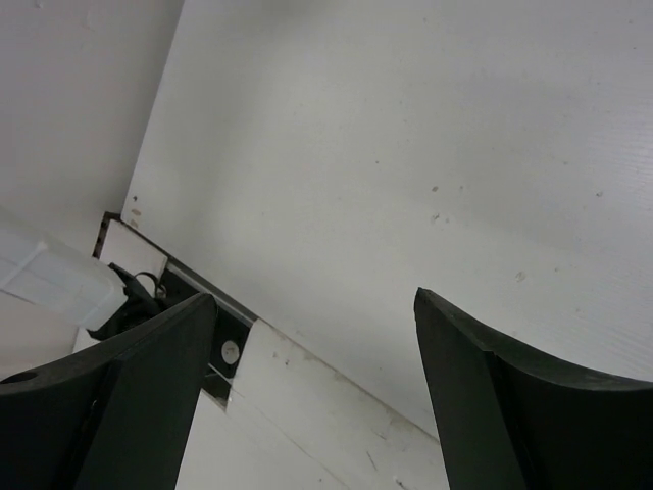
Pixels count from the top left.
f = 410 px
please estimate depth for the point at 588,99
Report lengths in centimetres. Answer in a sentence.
The camera sees the point at 588,99 at a depth of 30.9 centimetres.
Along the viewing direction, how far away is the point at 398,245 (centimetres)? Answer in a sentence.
From the viewpoint of this photo, the point at 398,245 is 39.0 centimetres away.
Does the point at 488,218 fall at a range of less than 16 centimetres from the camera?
No
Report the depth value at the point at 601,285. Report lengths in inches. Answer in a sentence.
The estimated depth of the point at 601,285 from the camera is 11.5 inches.
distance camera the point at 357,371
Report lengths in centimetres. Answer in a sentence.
Measured from the camera, the point at 357,371 is 40.2 centimetres away.
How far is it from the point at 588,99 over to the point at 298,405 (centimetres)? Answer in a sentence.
The distance from the point at 588,99 to the point at 298,405 is 39.2 centimetres.
